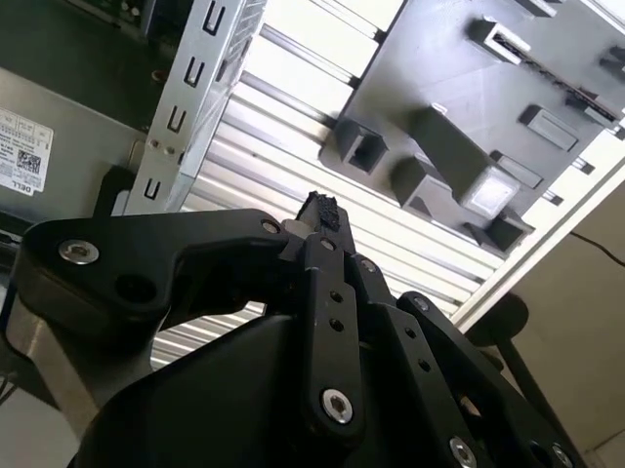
- range to the surface at (439, 124): 30.4 cm.
- farther-by the surface at (163, 60) vs the surface at (326, 203): 12.8 cm.
- measured distance the surface at (542, 234) to the surface at (444, 303): 13.3 cm.
- which nearer the surface at (444, 303) or the surface at (319, 308): The surface at (319, 308).
- the surface at (348, 47)-the surface at (542, 234) closer to camera: The surface at (348, 47).
